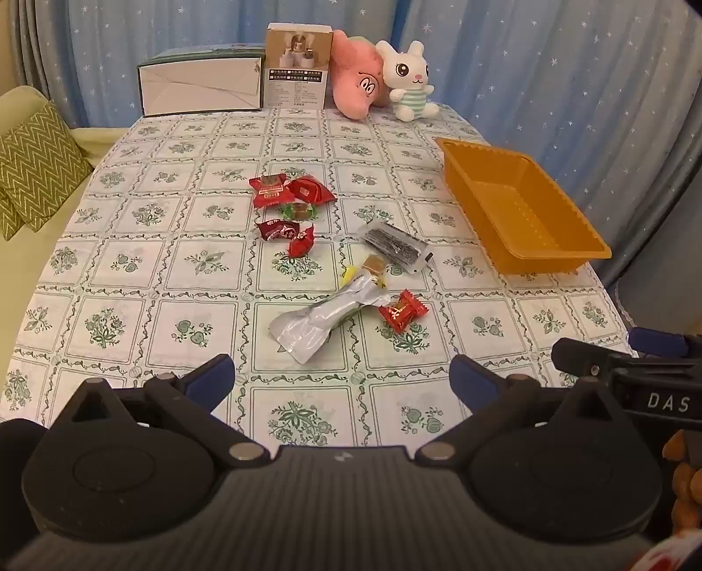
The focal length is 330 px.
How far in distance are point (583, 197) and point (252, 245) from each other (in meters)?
1.23

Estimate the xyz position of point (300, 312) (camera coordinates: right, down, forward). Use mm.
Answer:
(-38, 30, 290)

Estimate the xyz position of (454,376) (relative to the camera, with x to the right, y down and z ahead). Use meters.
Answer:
(0.049, 0.043, 0.133)

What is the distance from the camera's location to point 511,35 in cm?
64.7

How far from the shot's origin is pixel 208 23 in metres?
0.69

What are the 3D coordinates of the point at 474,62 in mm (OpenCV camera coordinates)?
(384, -626, 746)

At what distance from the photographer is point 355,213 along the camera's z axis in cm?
42.1

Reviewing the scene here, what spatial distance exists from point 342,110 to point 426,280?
43.4 centimetres

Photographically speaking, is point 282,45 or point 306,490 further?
point 282,45

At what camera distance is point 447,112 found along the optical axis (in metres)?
0.77

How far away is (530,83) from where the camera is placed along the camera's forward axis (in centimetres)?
73.9

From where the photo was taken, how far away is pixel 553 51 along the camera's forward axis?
0.63 metres

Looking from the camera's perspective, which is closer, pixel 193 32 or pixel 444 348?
pixel 444 348

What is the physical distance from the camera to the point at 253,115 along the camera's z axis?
0.59 m

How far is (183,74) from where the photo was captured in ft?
1.68

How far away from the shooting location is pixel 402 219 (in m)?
0.43

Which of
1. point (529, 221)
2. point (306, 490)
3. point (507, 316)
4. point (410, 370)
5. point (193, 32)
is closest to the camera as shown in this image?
point (306, 490)

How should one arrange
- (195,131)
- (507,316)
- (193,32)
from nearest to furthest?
(507,316), (195,131), (193,32)

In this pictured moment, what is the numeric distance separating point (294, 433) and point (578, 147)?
121.1cm

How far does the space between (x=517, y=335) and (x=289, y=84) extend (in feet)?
2.03

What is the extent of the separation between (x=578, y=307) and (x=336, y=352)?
34.2 centimetres

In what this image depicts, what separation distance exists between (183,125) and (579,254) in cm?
69.7

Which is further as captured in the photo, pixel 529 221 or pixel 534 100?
pixel 534 100
